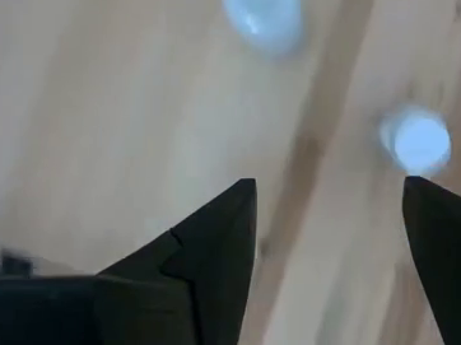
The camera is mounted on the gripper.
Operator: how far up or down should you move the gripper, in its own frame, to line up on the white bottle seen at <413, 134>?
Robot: Down: 4.8 centimetres.
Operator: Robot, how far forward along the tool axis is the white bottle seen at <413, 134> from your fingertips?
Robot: 16.9 centimetres.
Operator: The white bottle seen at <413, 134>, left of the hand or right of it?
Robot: Right.
